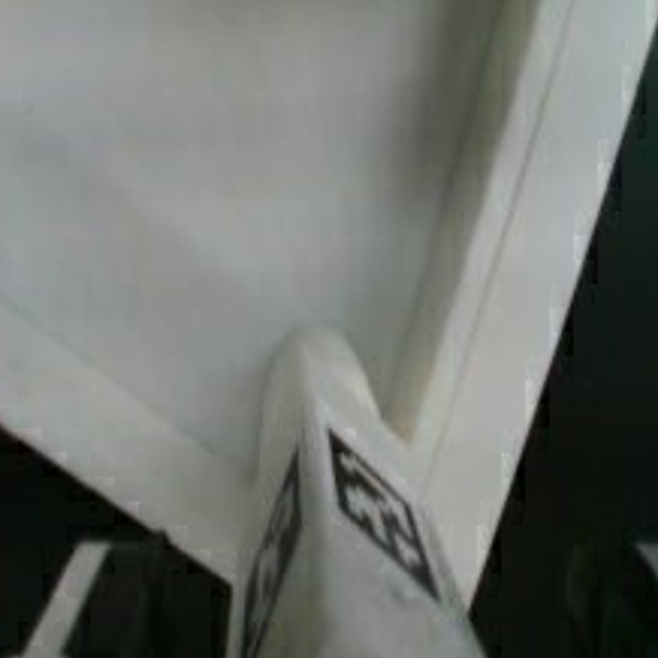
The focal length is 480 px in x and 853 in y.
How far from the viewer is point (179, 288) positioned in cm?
14.2

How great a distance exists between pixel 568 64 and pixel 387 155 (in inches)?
1.93

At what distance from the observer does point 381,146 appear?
0.14m

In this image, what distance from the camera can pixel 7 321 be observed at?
0.442ft

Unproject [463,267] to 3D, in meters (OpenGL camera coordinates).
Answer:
(0.035, 0.009, -0.122)

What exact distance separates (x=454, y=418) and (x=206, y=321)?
74mm

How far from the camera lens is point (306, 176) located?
141 millimetres

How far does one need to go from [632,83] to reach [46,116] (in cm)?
15.5

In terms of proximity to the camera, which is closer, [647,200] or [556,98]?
[556,98]

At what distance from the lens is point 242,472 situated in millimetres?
151

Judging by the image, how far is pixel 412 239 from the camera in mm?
145

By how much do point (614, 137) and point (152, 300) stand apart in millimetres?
128

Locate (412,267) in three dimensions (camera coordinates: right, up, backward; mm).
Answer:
(26, 11, -147)

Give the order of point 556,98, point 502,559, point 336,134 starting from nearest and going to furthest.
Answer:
point 556,98 < point 336,134 < point 502,559

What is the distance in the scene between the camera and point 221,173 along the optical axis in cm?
13.9

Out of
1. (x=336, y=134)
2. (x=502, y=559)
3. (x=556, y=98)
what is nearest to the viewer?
(x=556, y=98)

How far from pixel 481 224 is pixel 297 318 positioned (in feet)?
0.18

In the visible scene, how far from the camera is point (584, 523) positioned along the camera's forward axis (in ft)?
0.54

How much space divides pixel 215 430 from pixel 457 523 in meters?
0.07

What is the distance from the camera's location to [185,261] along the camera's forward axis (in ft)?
0.46

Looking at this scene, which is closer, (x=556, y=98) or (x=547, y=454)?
(x=556, y=98)

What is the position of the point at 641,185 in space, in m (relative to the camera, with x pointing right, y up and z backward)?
(0.099, 0.025, -0.149)
